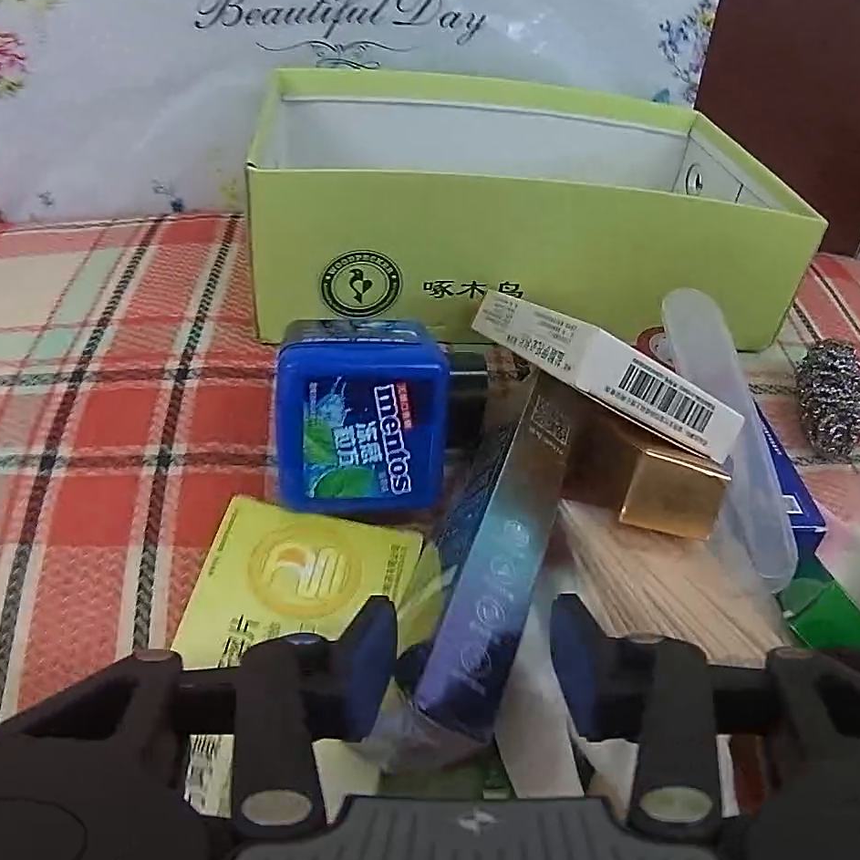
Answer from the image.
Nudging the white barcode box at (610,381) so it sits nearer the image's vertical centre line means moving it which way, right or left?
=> left
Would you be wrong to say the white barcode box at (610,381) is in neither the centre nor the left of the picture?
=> no
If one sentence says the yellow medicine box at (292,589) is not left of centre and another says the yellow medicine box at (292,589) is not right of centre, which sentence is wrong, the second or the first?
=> the first
